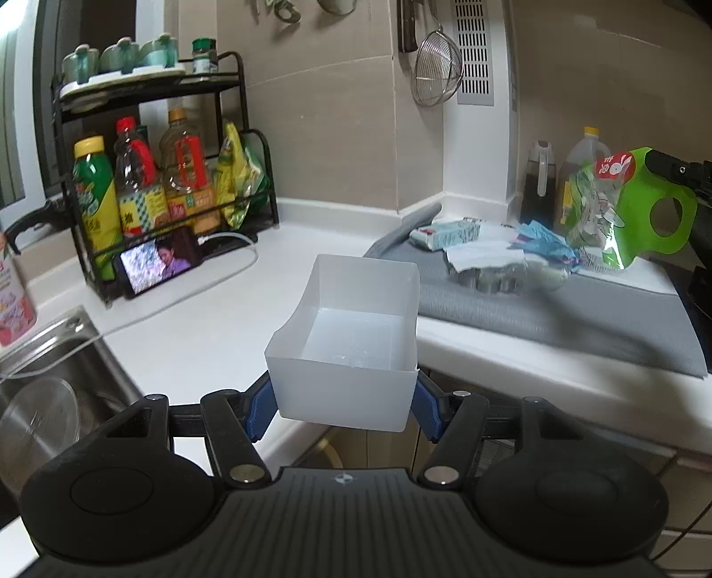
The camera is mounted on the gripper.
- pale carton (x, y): (450, 234)
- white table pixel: (214, 325)
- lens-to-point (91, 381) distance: 12.2 inches
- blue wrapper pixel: (543, 236)
